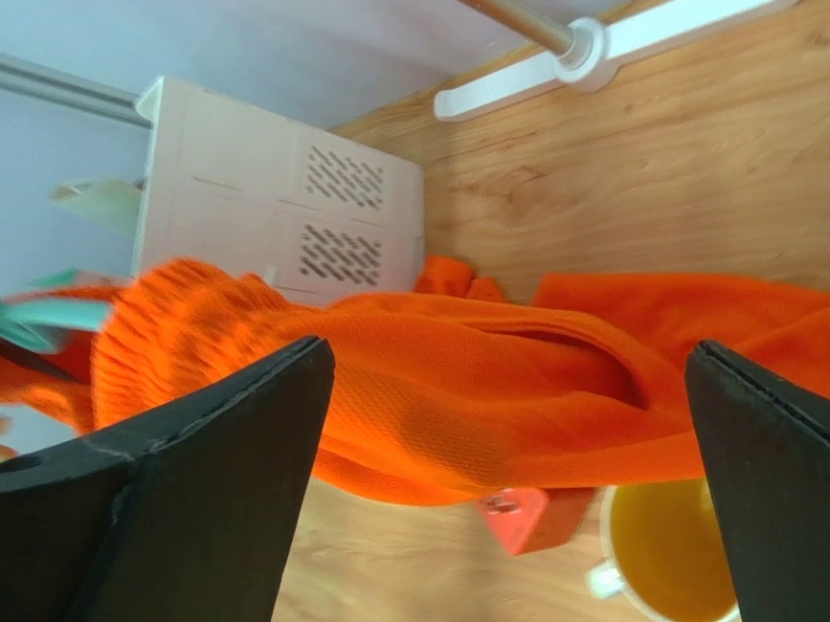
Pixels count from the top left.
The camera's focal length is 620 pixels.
fingertips to the pole at pixel (490, 1), forward component along the approach axis only, in cm? Digits only. Answer: 34.8
From the jaws, how far left or right is the pole at pixel (490, 1), in cm? Digits only. Positive means right. Answer: -1.1
